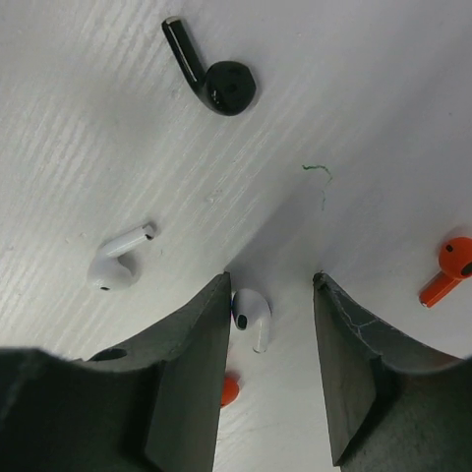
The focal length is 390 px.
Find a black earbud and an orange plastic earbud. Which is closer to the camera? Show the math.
Black earbud: at (225, 88), depth ≈ 11.2 cm
Orange plastic earbud: at (232, 383), depth ≈ 17.1 cm
Compare the depths: 11.2 < 17.1
Answer: black earbud
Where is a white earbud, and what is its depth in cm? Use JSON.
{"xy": [107, 274], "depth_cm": 14.0}
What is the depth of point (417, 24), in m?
0.11
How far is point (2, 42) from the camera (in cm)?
11.5
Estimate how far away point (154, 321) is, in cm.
16.1
